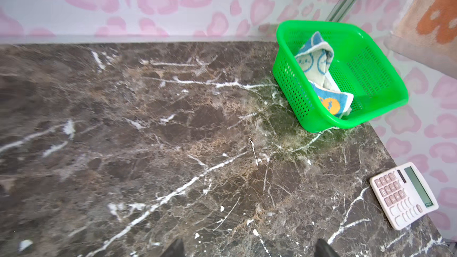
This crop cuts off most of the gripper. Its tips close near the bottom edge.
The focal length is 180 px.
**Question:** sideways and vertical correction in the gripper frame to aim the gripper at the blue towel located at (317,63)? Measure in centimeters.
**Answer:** The gripper should go 16.7 cm right and 6.5 cm up.

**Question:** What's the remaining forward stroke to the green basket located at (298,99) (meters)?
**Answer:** 0.337 m ahead.

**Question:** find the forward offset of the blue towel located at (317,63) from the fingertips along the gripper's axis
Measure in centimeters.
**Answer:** Approximately 38.7 cm.

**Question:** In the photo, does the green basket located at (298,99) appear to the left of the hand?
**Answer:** No.

